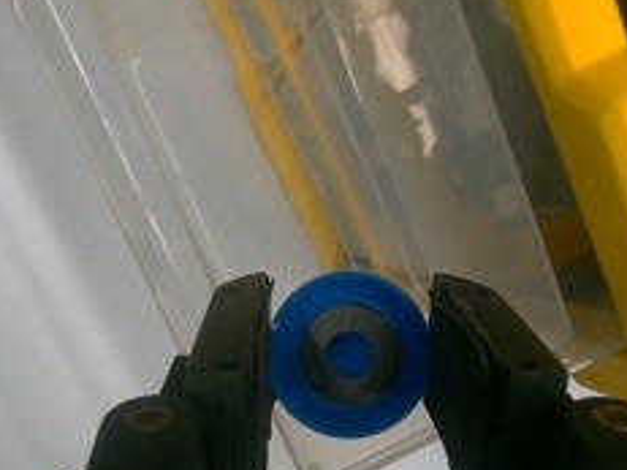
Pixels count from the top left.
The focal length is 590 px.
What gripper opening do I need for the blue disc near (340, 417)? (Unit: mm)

Approx. 24 mm.

